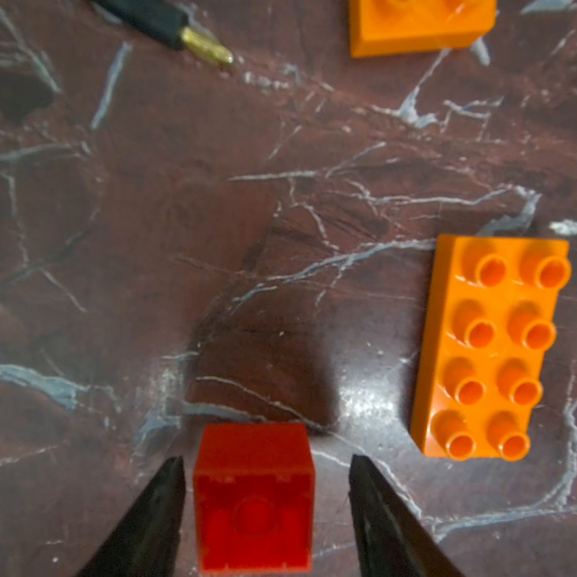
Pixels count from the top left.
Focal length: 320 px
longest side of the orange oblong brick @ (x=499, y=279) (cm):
6.3
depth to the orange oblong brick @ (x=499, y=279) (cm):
8.5
